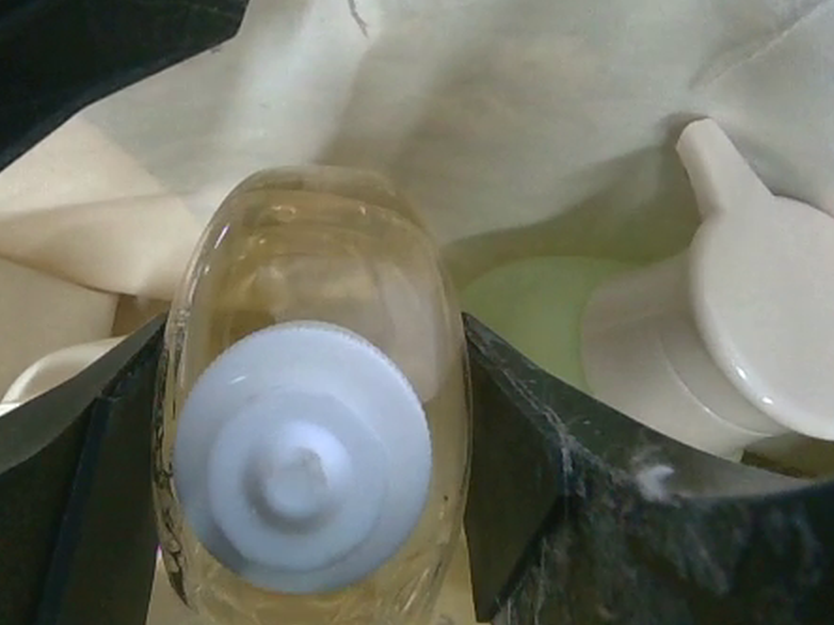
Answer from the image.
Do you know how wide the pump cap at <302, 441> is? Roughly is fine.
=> 0.03 meters
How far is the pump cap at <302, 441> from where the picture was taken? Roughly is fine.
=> 0.08 meters
